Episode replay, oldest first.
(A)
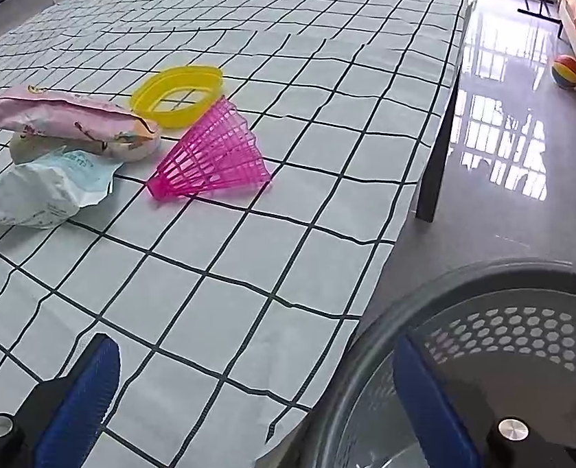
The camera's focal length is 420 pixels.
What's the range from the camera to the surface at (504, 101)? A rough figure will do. 1.63 m
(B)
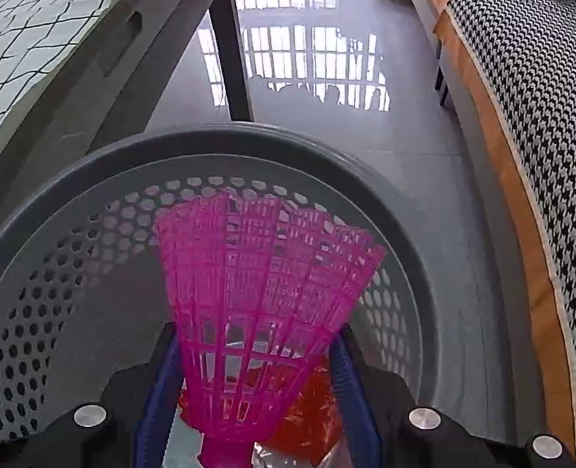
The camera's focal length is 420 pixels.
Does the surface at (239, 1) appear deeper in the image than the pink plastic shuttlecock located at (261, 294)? Yep
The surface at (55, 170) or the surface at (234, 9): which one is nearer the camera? The surface at (55, 170)
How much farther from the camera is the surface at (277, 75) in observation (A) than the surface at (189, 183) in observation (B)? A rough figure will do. 0.08 m
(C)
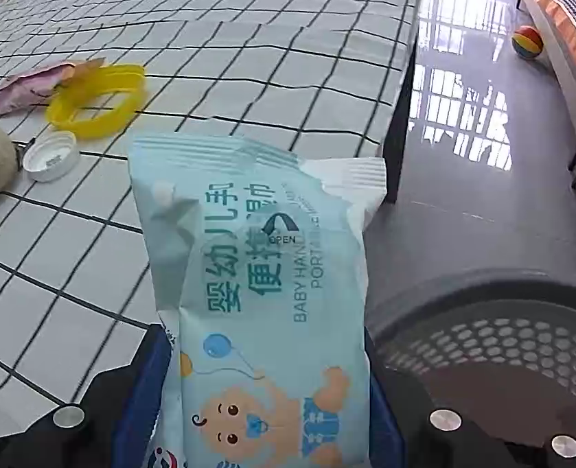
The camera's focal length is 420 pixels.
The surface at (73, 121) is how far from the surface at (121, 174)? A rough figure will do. 0.09 m
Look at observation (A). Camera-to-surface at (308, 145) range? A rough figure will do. 0.27 m
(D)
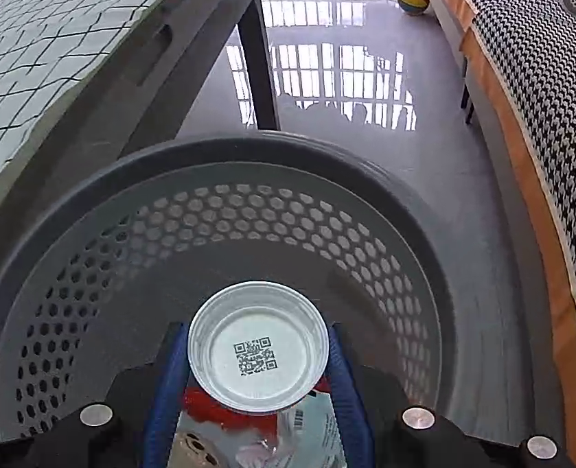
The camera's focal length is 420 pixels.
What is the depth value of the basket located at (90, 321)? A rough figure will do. 0.28 m
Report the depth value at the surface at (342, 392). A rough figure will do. 0.10 m
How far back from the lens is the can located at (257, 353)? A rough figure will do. 0.12 m
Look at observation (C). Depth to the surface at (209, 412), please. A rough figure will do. 0.09 m
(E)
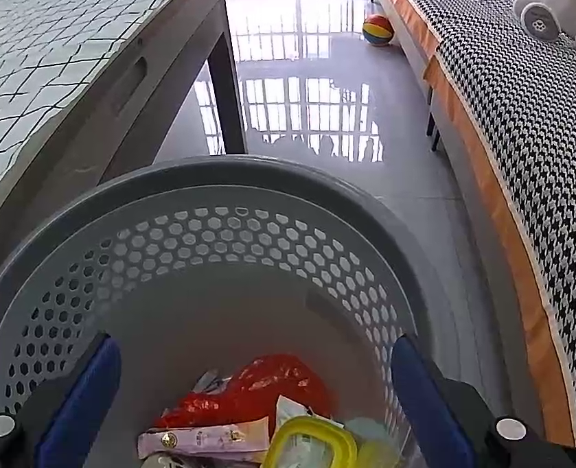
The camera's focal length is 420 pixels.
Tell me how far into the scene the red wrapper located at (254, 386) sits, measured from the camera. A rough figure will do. 0.36 m
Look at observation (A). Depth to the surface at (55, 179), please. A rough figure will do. 0.22 m
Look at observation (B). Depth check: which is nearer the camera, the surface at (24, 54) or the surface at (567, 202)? The surface at (24, 54)
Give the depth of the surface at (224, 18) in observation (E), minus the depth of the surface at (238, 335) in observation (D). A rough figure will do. 0.70 m
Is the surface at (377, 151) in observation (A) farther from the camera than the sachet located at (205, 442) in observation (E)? Nope
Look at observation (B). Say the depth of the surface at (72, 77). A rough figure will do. 0.28 m
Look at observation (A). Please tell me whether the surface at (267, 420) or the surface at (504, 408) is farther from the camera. The surface at (504, 408)
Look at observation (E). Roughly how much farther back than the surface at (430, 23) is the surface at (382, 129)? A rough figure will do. 0.39 m
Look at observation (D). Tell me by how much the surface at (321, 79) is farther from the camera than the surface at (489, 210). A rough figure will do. 0.45 m
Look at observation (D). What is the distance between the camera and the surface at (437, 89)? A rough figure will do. 1.46 m
